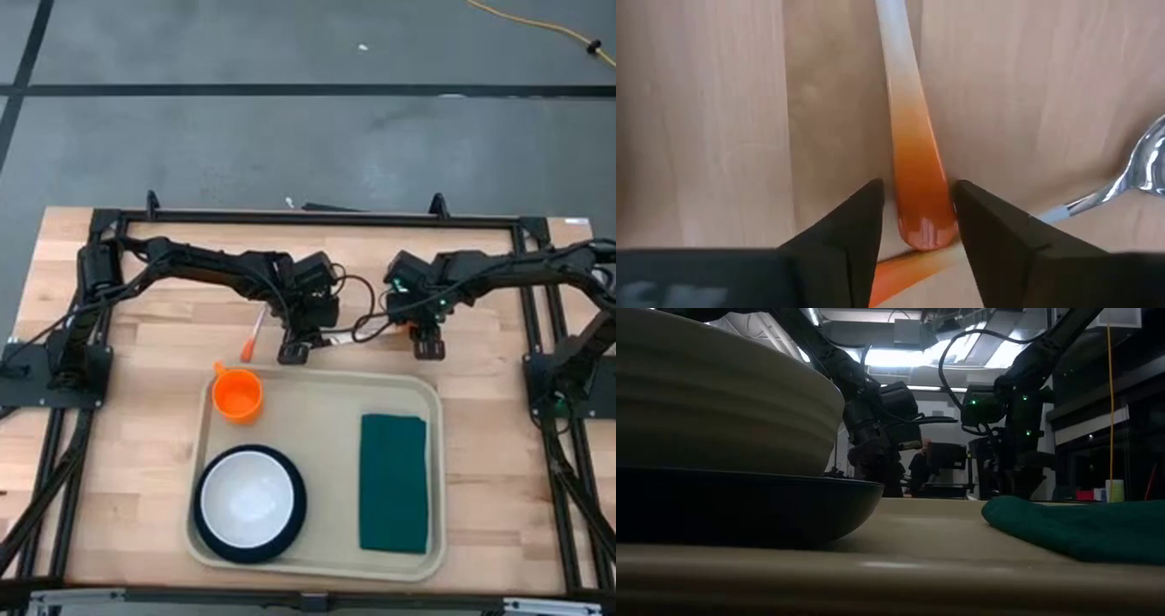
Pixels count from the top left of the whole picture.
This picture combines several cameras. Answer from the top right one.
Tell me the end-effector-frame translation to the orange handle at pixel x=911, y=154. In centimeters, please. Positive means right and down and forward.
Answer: [-0.3, -2.3, -1.1]
